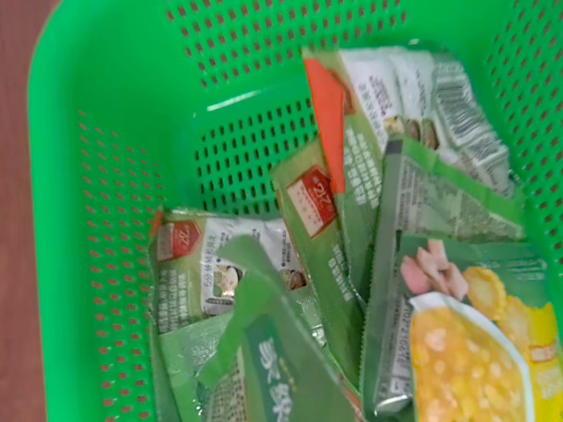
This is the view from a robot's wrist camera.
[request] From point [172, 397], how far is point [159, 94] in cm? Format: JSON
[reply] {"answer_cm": 16.9}
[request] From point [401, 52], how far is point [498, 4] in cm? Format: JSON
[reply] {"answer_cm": 5.7}
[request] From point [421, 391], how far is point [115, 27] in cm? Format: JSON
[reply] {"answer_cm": 22.2}
